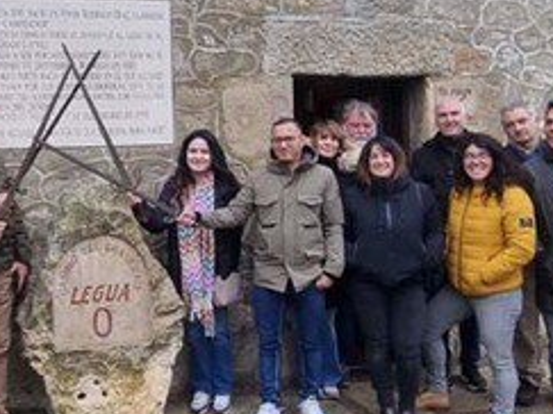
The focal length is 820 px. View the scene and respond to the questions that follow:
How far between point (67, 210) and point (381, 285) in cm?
163

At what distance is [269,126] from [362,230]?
1.14 metres

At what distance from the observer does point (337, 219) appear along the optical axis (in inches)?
176

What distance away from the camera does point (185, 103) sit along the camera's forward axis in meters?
4.98

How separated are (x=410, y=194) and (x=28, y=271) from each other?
1968 millimetres

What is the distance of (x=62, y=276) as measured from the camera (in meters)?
4.02

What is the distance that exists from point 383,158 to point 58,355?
1.90m

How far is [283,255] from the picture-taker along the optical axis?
174 inches

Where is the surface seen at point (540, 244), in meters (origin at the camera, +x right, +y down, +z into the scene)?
(1.26, 0.20, 4.59)

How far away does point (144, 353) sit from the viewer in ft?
13.8

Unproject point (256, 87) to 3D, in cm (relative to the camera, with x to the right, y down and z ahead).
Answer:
(-16, -73, 519)

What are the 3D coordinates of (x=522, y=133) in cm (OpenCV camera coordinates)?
(121, -37, 476)

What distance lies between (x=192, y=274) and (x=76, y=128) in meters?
1.08

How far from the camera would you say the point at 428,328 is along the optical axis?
468 cm

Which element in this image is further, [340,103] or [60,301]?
[340,103]

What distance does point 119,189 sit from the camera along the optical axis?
4.32 m

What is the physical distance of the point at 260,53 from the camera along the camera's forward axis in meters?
5.19

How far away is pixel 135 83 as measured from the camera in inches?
189

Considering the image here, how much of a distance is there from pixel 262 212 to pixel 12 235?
1.35m
